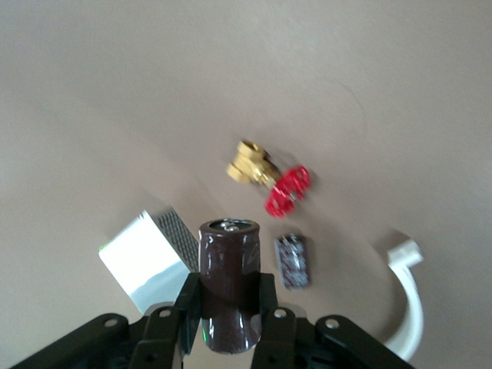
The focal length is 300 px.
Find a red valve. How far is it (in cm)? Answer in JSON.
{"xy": [289, 188], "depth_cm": 24.8}
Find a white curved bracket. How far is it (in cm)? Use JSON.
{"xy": [405, 255], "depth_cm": 24.8}
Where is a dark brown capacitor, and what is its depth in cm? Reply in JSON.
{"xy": [229, 241], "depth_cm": 14.2}
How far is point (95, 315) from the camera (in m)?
0.430
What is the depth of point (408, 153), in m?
0.248
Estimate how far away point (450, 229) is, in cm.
25.1
